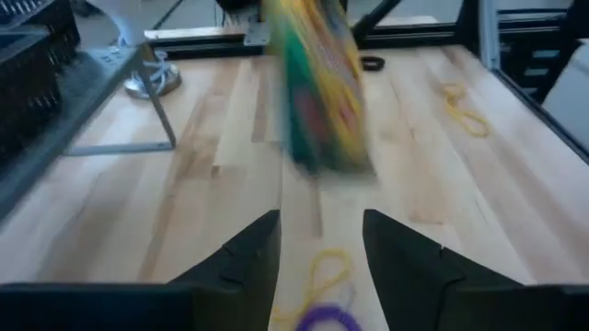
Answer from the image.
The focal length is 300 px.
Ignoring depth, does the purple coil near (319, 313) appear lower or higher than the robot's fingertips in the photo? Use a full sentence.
The purple coil near (319, 313) is lower in the photo.
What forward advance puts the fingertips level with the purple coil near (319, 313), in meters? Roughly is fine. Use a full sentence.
The axial distance from the jaws to the purple coil near (319, 313) is 0.08 m.
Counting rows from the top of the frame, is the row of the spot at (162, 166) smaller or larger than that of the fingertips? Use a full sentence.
The row number is smaller for the spot at (162, 166).
